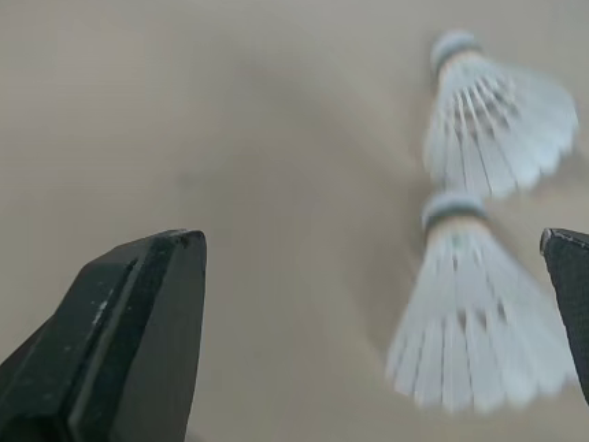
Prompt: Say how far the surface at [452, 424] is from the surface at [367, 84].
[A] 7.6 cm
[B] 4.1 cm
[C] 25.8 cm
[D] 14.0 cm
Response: [D] 14.0 cm

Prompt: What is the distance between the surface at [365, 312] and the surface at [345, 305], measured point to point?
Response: 0.7 cm

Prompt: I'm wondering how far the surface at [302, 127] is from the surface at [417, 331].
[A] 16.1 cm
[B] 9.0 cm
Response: [B] 9.0 cm

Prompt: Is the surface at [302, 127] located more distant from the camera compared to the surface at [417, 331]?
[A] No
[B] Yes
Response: [B] Yes

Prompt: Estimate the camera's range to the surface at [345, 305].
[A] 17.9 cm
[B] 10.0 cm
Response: [A] 17.9 cm

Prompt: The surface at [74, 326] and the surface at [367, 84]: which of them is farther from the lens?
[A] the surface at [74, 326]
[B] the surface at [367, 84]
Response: [B] the surface at [367, 84]

